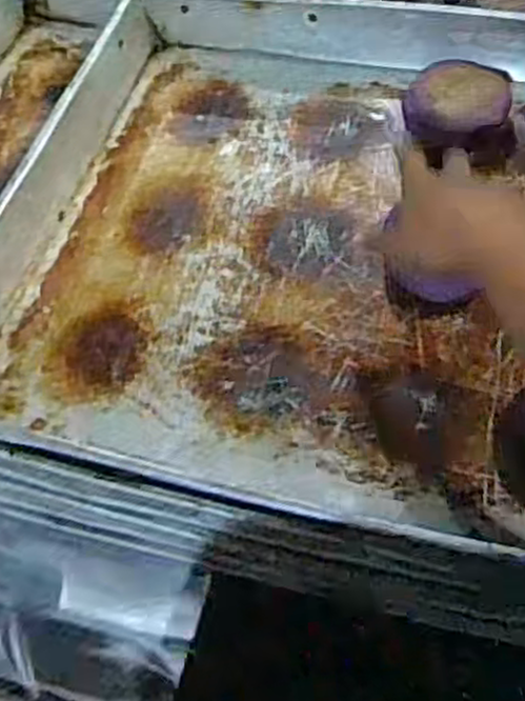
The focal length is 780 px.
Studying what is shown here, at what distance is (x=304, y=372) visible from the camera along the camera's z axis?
21.05 inches

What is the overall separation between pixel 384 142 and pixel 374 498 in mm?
284

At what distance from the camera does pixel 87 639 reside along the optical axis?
65.6 cm

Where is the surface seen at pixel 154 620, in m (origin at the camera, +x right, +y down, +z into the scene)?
(-0.079, 0.201, 0.677)

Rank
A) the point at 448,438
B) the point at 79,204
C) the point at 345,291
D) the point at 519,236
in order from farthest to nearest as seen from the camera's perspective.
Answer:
the point at 79,204, the point at 345,291, the point at 448,438, the point at 519,236

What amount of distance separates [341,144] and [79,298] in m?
0.234

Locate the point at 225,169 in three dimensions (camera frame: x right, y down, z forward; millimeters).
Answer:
(-30, -146, 625)

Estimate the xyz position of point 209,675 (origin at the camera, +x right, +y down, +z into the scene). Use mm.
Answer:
(-33, 229, 640)

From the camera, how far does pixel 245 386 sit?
0.541m

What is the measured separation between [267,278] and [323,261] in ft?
0.139

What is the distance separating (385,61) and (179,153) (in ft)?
0.639

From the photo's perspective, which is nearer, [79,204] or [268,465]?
[268,465]

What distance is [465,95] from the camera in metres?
0.580

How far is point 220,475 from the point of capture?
51.3 cm

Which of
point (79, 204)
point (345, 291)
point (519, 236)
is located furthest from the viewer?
point (79, 204)

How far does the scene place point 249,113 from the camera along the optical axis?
646 millimetres

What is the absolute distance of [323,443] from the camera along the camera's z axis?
510 millimetres

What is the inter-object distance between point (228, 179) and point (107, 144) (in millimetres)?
115

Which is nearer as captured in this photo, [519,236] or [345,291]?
[519,236]

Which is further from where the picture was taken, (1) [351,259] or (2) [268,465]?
(1) [351,259]

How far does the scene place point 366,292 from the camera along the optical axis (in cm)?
55.2

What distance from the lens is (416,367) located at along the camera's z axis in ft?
1.714

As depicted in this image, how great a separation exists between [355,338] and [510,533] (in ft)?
0.514
